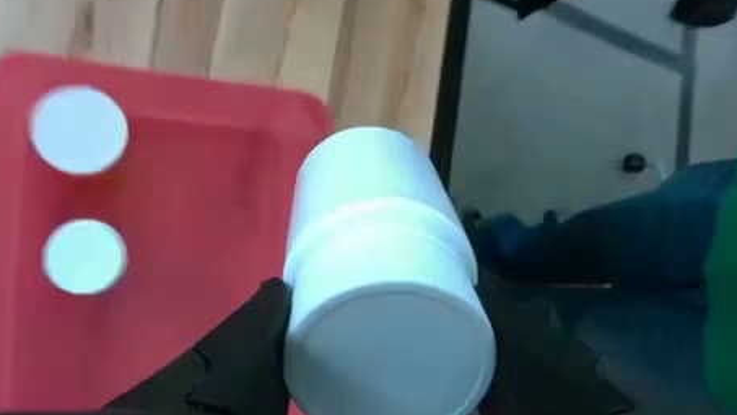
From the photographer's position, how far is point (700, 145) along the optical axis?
2.040 meters

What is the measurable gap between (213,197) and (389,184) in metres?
0.273

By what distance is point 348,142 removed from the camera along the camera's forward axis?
13.2 cm

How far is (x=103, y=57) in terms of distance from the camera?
0.332m

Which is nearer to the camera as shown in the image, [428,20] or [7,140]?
[7,140]

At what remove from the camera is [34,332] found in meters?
0.302

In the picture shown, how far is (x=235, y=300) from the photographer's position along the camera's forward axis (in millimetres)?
358

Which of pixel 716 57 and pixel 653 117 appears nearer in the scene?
pixel 653 117

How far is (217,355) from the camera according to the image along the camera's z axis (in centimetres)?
7.1

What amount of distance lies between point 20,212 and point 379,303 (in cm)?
30.7

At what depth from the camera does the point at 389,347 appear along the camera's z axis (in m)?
0.084

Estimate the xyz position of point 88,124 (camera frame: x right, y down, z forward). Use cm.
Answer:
(-14.5, -4.3, 26.5)

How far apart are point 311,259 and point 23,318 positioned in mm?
288

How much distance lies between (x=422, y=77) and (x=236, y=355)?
0.398 m

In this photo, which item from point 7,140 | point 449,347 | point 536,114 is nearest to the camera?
point 449,347

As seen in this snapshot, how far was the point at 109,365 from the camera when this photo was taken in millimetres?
319

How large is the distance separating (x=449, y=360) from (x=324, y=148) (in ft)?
0.223

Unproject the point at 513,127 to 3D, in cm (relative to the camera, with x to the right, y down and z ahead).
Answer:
(43.4, -24.0, 162.5)

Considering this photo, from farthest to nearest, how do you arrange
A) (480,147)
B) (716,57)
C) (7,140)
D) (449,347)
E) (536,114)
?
(716,57)
(536,114)
(480,147)
(7,140)
(449,347)

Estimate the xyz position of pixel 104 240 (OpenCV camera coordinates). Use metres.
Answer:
(-0.134, 0.016, 0.259)

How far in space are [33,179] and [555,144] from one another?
5.280ft

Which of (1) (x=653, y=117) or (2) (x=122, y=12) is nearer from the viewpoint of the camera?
(2) (x=122, y=12)

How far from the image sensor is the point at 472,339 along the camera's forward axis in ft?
0.279
